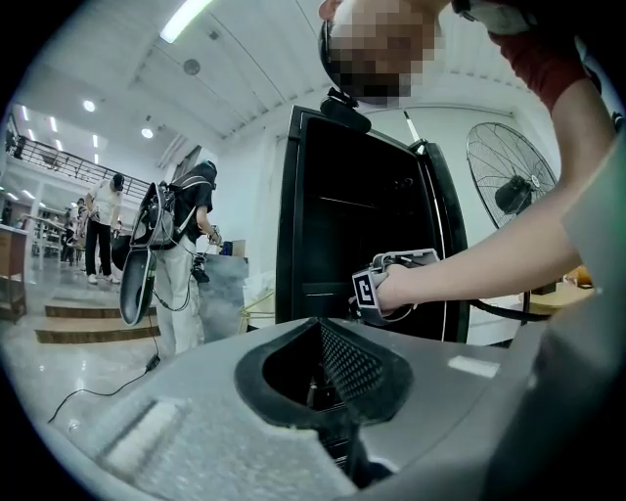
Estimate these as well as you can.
Prompt: If you stretched a string from the black fridge at pixel 290,215 straight to the surface at 317,258, how long would it be (metres)?
Response: 0.33 m.

Prompt: How far off is the black fridge at pixel 290,215 from whoever took this picture (metres)?
Response: 0.20 m.

Prompt: Which is closer to where the photo was taken from, the surface at 257,236 or the surface at 212,322?
Response: The surface at 212,322.

Prompt: Need depth of the surface at 230,240 from the camera. Use metres.
Response: 1.59 m.

